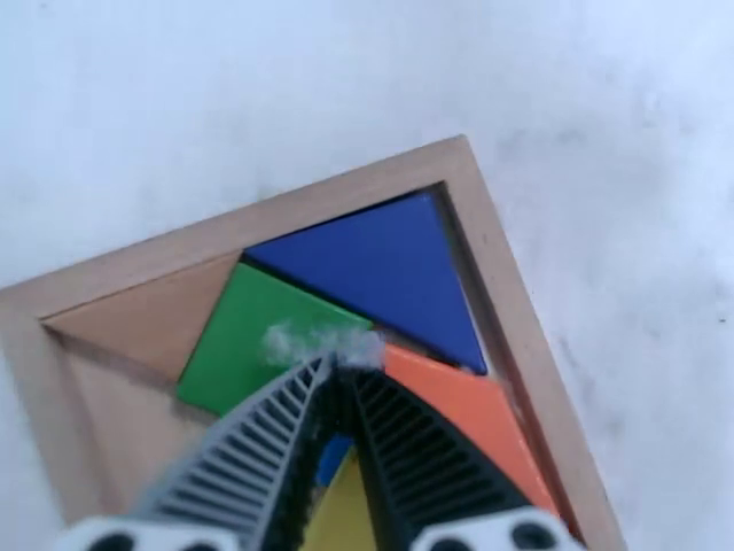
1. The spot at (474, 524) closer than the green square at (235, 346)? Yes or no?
yes
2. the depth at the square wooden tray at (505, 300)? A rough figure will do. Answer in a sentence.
In this image, the depth of the square wooden tray at (505, 300) is roughly 0.12 metres.
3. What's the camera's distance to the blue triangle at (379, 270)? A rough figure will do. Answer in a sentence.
The picture puts the blue triangle at (379, 270) at a depth of 0.11 metres.
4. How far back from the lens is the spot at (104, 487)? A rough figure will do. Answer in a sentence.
The spot at (104, 487) has a depth from the camera of 0.11 metres.
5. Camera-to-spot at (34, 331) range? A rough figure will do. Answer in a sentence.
From the look of it, the spot at (34, 331) is 0.11 metres from the camera.
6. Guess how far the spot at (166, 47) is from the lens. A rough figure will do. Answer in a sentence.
The distance between the lens and the spot at (166, 47) is 0.12 metres.
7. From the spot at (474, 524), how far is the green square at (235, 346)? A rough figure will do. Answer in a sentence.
The straight-line distance between the spot at (474, 524) and the green square at (235, 346) is 0.06 metres.
